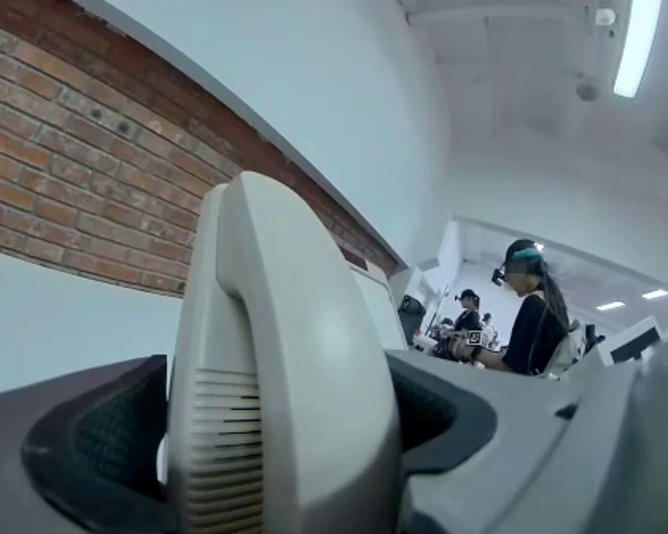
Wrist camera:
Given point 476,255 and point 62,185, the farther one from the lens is point 476,255.
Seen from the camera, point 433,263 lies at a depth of 2.68 m.
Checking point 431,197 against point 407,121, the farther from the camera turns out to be point 431,197.
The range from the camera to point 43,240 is 0.34 m.
